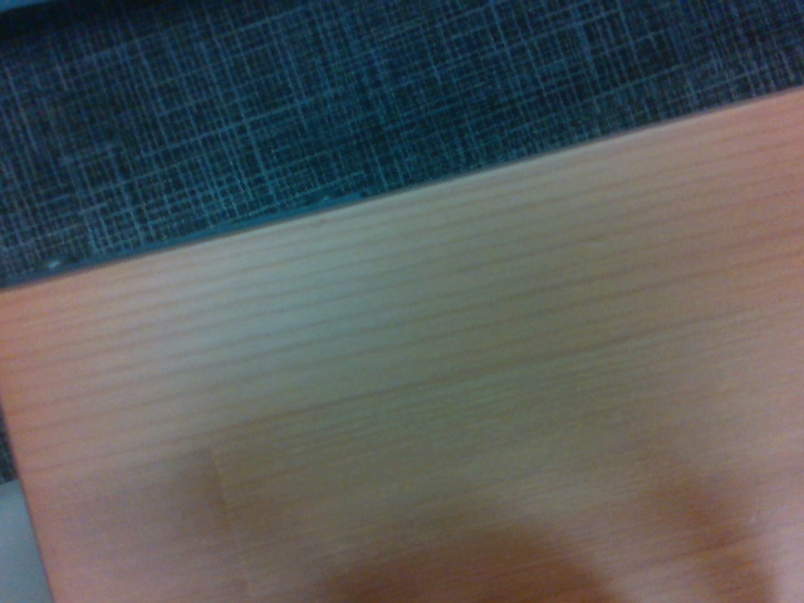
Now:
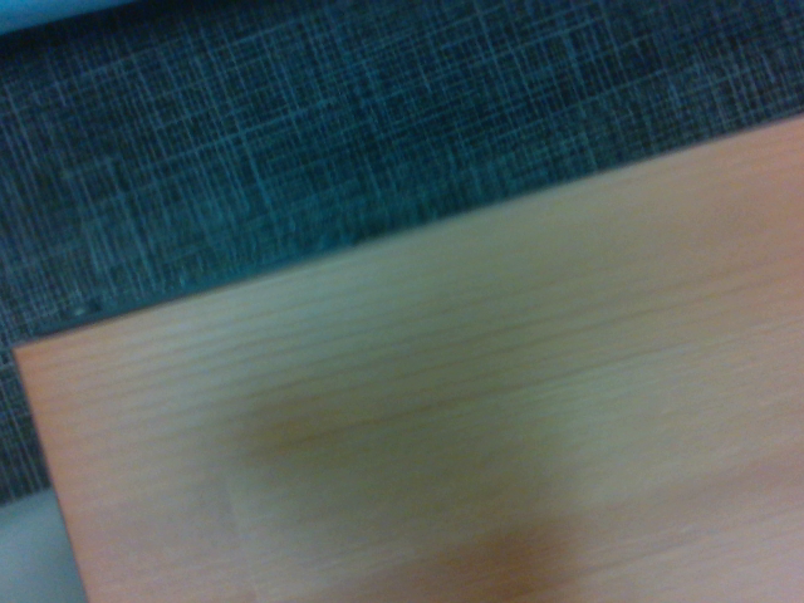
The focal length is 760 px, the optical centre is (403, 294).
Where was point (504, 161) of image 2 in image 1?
[515, 156]
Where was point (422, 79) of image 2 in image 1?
[432, 70]
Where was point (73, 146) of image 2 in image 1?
[73, 131]
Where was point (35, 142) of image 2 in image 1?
[35, 126]
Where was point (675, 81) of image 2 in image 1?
[691, 76]
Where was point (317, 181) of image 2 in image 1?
[322, 172]
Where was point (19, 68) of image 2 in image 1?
[20, 50]
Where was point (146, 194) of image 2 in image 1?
[147, 181]
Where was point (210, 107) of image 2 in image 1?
[214, 94]
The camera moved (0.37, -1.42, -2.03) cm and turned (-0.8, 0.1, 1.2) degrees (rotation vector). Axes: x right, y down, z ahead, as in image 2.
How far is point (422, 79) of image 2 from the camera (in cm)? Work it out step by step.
In image 1: (432, 70)
Lens distortion: small
Without the rotation = (432, 70) rotated by (0.8, -0.1, -1.2) degrees = (426, 58)
Shift in y = 58 − 79 = -21 px
Pixels from centre = 58 − 294 = -236 px
Depth = (focal length × move down − pixels from centre × move ahead) / shift = (760 × (-1.42) − (-236) × (-2.03)) / (-21) = (-1079.2 − 479.08) / (-21) = -1558.28 / (-21) = 74.2 cm
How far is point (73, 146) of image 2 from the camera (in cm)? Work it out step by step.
In image 1: (73, 131)
Lens distortion: small
Without the rotation = (73, 131) rotated by (0.8, -0.1, -1.2) degrees = (67, 127)
Shift in y = 127 − 146 = -19 px
Pixels from centre = 127 − 294 = -167 px
Depth = (focal length × move down − pixels from centre × move ahead) / shift = (760 × (-1.42) − (-167) × (-2.03)) / (-19) = (-1079.2 − 339.01) / (-19) = -1418.21 / (-19) = 74.6 cm
